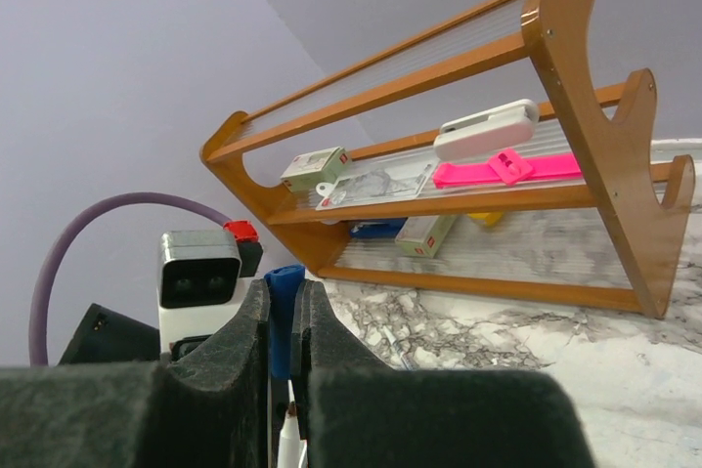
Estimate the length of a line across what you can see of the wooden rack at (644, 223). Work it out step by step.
True size ≈ 56.6 cm
Opposite edges: (238, 111), (693, 166)
Apparent size = √((693 − 238)² + (166 − 111)²) = 458 px
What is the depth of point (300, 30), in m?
0.802
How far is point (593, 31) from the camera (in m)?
0.461
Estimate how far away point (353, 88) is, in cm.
43.2
